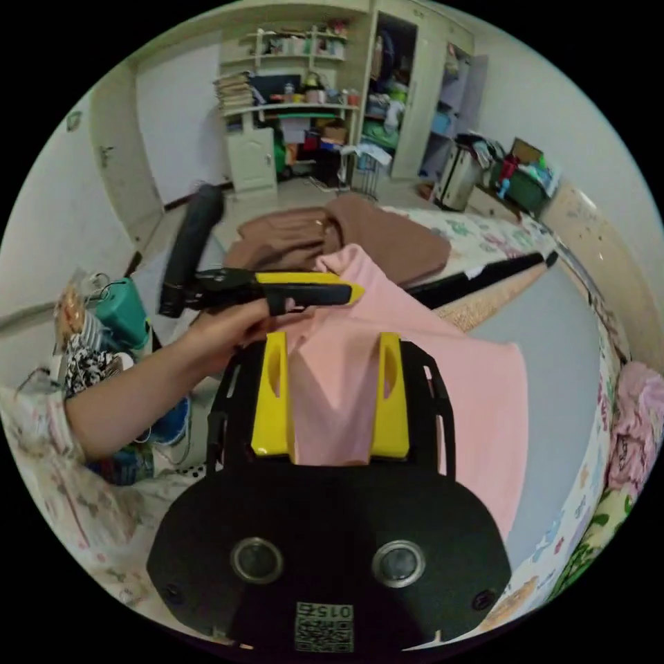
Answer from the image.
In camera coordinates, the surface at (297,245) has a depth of 12.4 inches.
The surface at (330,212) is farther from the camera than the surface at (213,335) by 8.6 inches.
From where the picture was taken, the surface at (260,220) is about 15.7 inches away.
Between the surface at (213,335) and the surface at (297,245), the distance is 9.0 inches.
